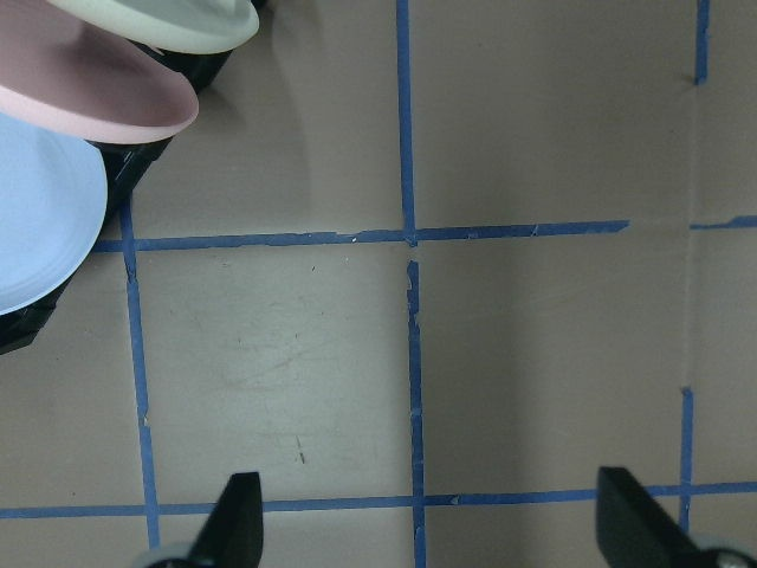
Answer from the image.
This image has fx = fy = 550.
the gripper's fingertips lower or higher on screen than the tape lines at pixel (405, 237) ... lower
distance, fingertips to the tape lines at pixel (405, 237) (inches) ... 13
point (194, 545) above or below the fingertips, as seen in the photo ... below
